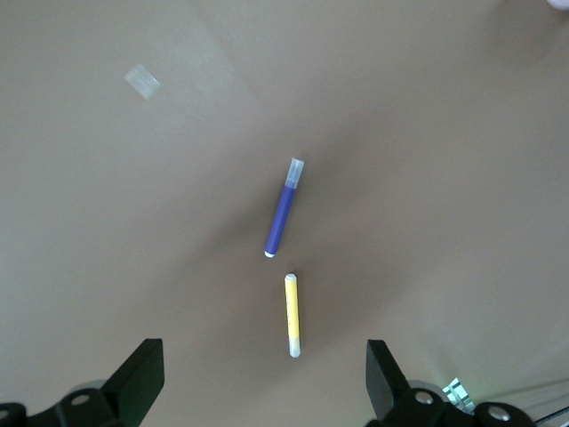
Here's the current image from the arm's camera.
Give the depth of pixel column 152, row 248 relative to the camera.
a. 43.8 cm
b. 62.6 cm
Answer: a
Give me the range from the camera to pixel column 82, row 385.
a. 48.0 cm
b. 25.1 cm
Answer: a
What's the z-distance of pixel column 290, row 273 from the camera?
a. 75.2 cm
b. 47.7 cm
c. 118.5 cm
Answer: b
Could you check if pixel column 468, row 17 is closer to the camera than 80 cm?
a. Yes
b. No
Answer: a
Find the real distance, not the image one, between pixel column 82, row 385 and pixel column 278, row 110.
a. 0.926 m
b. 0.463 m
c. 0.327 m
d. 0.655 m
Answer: b
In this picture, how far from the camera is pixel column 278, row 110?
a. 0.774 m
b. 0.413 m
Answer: b
